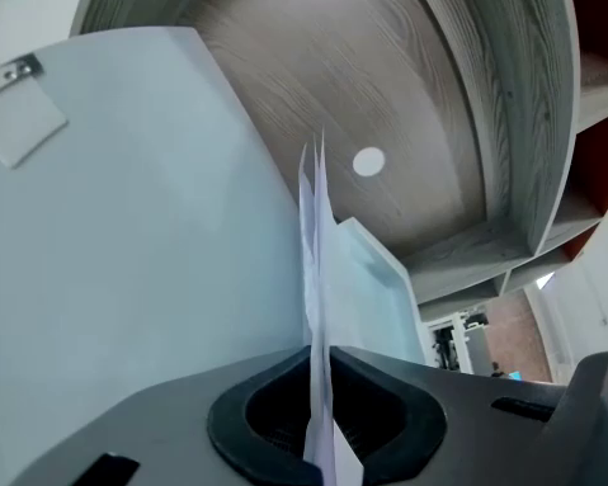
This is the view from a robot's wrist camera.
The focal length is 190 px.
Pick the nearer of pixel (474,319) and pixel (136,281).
Pixel (136,281) sits closer.

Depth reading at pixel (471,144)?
That's 21.7 cm.

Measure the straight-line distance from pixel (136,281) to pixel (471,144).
39.9 cm

